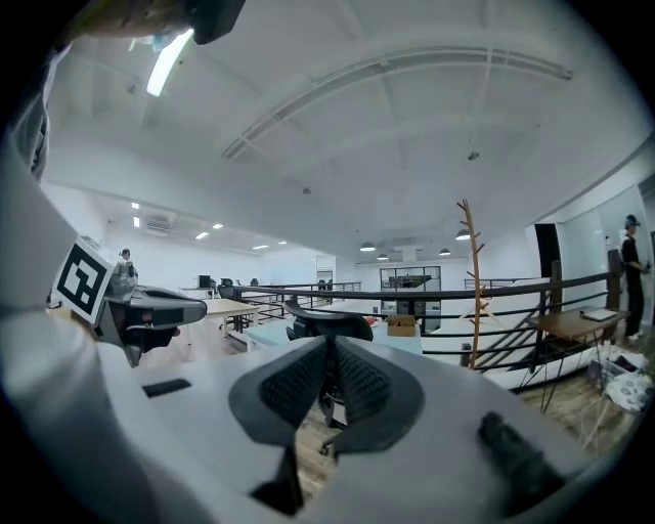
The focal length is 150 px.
Depth to the spot at pixel 323,187, please. (Unit: meters)
3.90
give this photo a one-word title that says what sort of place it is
office
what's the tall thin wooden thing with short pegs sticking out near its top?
it looks like a wooden coat stand.
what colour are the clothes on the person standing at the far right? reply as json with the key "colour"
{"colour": "black"}
Depth of the spot at pixel 314,123 from the viewer in meters?
2.07
Depth estimate for the spot at pixel 434,139, please. (Unit: meters)
2.15
Determine whether the spot at pixel 286,166 or the desk located at 269,335 is closer to the camera.
desk located at 269,335
